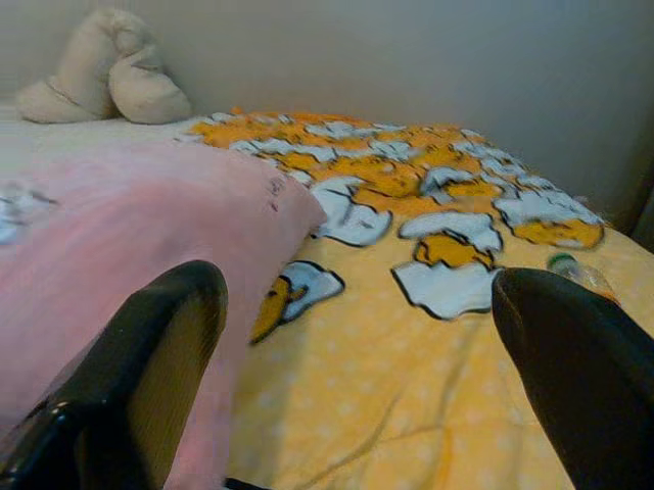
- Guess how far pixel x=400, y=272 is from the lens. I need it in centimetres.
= 45.4
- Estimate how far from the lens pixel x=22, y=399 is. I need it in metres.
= 0.189
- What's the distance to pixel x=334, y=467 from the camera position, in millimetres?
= 264
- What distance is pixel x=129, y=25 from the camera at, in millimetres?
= 1149
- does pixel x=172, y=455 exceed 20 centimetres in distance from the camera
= No
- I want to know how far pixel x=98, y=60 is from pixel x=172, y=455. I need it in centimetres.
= 135.7
